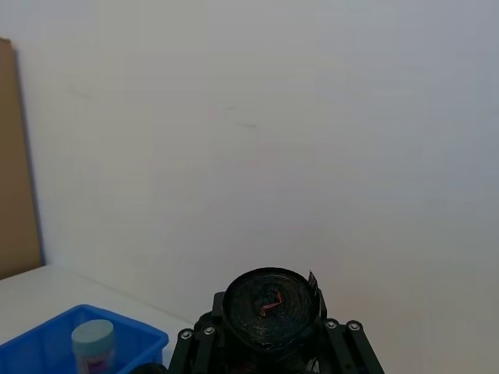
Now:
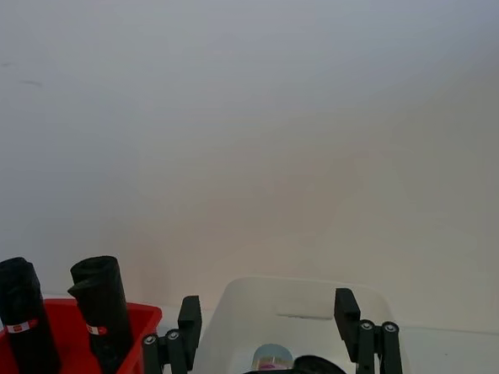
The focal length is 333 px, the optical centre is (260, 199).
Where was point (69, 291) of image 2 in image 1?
hidden
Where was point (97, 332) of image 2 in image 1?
out of view
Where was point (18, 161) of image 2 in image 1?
[221, 200]
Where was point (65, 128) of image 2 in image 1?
[273, 172]
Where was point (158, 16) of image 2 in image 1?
[408, 54]
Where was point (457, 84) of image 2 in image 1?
out of view
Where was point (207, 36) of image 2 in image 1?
[473, 76]
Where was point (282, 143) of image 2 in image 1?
out of view
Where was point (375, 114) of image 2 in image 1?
out of view
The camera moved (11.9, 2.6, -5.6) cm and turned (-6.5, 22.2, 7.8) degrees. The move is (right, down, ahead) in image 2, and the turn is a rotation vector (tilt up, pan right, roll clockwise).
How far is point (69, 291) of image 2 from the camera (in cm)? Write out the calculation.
In image 1: hidden, so can't triangulate
Estimated depth: about 34.2 cm
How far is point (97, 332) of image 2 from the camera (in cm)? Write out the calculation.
In image 1: out of view, so can't triangulate
Estimated depth: about 36.8 cm
